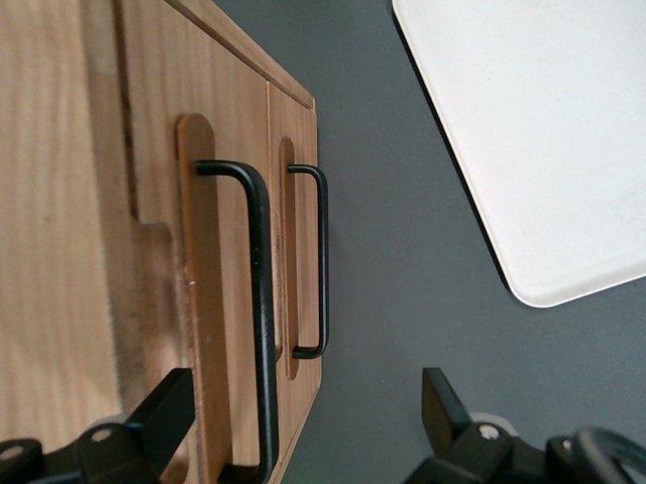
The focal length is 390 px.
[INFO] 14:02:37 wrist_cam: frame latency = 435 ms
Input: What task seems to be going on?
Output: The gripper seems to be about to open a small cabinet by its handle.
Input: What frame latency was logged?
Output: The logged frame latency was 435 ms.
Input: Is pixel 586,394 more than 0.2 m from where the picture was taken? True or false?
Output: true
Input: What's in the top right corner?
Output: It's a flat white panel or tray with rounded corners.
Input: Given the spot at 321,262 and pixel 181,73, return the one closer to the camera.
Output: pixel 181,73
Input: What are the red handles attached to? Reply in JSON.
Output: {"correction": "The handles are black, not red.", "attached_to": "a wooden cabinet"}
